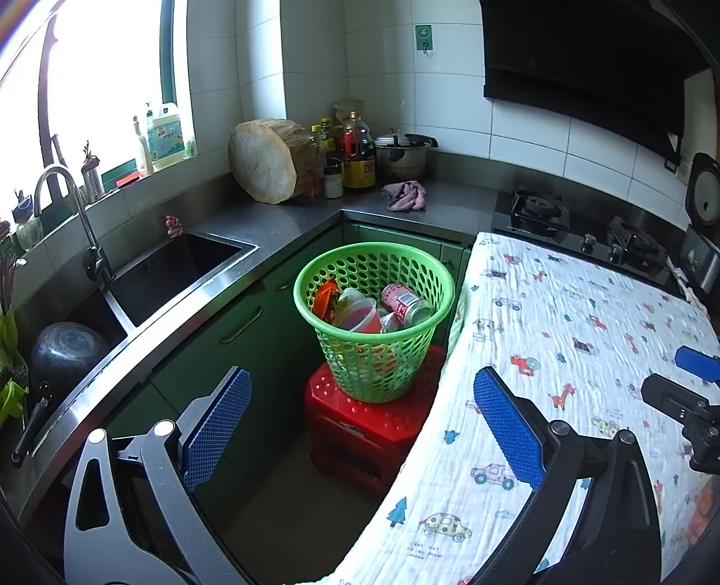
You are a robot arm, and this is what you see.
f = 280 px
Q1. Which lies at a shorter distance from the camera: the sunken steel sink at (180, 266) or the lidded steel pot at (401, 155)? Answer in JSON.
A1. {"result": "sunken steel sink"}

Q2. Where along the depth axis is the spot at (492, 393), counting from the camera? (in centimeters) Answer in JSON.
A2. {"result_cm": 9.2}

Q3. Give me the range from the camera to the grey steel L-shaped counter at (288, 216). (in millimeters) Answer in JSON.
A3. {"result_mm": 799}

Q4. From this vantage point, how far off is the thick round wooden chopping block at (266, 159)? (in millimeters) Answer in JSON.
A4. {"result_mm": 783}

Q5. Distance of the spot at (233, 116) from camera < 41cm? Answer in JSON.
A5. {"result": false}

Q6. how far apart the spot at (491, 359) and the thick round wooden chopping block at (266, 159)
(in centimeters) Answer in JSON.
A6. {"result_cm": 83.3}

